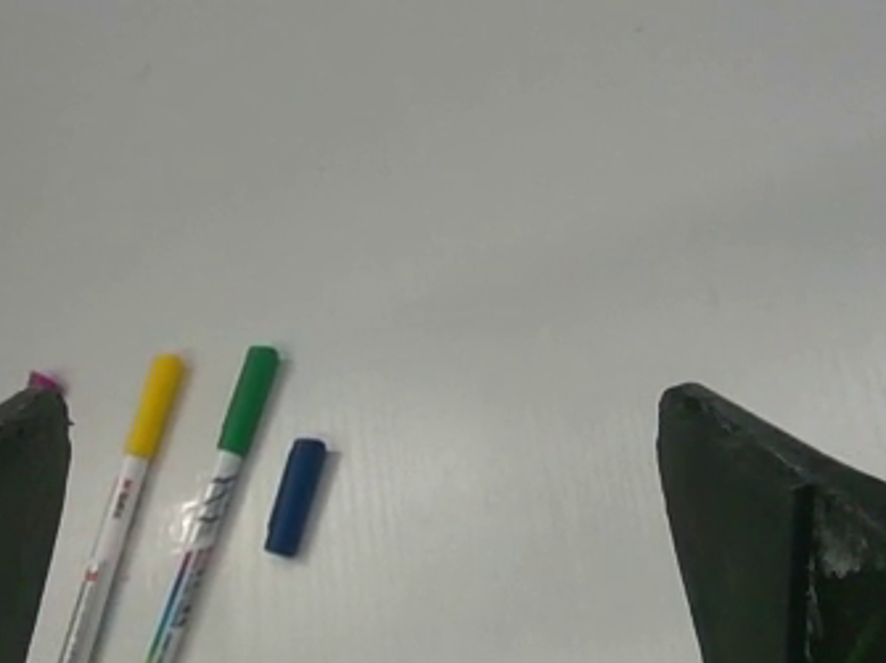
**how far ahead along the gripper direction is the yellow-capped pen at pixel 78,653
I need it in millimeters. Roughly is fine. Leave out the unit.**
54

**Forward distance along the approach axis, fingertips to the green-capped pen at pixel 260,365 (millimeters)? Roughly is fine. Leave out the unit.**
144

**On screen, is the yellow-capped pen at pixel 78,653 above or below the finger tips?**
below

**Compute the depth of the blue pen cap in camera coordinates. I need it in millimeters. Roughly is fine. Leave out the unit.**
363

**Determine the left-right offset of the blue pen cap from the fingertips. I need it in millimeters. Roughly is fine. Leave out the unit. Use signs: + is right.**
-25

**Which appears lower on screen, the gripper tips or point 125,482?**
point 125,482

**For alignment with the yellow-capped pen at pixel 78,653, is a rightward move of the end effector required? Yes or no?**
no

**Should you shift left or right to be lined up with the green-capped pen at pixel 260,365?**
left

